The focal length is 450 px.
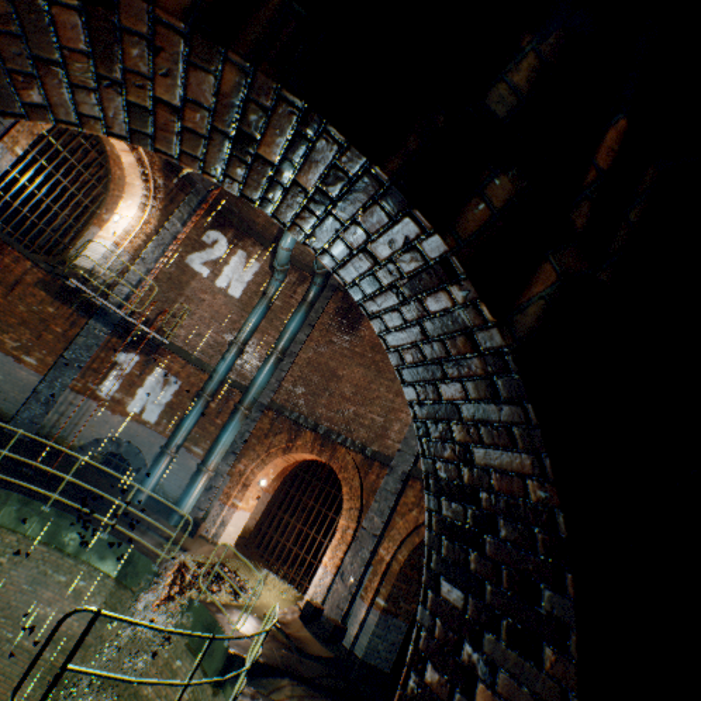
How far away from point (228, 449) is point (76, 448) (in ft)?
14.5

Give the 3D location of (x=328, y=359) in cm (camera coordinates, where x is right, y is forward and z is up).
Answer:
(-76, 1578, -29)

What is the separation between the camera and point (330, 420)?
14837mm

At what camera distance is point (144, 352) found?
14.5m

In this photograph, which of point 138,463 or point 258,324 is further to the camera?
point 258,324

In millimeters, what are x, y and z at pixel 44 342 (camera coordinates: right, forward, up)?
(-8767, 12792, 243)

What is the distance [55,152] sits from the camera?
1803 centimetres

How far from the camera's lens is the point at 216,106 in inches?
51.3

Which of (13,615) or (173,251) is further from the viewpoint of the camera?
(173,251)

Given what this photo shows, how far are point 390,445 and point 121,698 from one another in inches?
333

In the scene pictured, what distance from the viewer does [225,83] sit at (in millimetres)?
1199

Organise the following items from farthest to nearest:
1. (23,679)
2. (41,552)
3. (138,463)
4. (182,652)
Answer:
(138,463)
(41,552)
(182,652)
(23,679)

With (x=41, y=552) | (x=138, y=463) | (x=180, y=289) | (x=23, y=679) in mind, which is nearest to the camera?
(x=23, y=679)

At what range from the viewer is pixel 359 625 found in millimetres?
11079

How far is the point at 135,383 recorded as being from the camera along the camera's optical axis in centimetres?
1438

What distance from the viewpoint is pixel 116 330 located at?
14.0 metres

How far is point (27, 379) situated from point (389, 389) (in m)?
10.6

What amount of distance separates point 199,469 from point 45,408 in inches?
184

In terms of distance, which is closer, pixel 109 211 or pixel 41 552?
pixel 41 552

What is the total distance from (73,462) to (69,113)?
47.4 feet

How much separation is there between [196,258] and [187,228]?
1018 mm

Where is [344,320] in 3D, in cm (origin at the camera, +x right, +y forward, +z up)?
(-23, 1626, 112)

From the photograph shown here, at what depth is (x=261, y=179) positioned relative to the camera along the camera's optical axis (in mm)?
1577
